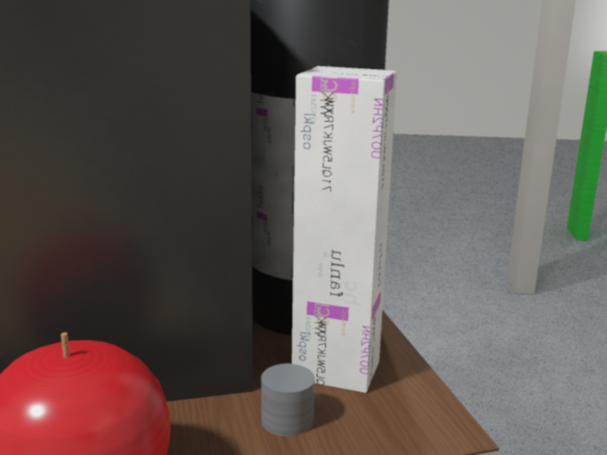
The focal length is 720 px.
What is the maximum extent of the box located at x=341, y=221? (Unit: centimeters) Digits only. 17.8
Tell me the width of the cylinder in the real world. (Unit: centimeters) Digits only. 2.7
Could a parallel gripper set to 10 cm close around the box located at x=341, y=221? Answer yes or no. yes
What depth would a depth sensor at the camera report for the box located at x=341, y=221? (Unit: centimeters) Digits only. 37.7
